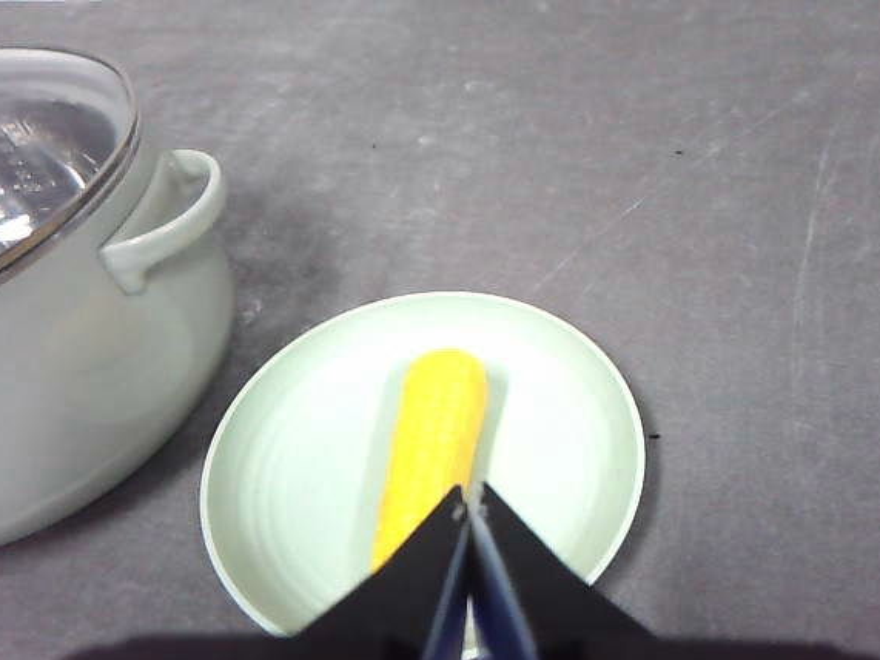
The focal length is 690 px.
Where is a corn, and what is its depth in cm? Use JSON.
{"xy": [430, 441], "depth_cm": 30.0}
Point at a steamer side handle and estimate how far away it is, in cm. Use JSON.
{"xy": [178, 222], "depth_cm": 28.2}
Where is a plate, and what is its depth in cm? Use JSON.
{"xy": [581, 401], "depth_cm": 34.4}
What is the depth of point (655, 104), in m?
0.532
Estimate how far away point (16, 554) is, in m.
0.331
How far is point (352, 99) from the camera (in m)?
0.588
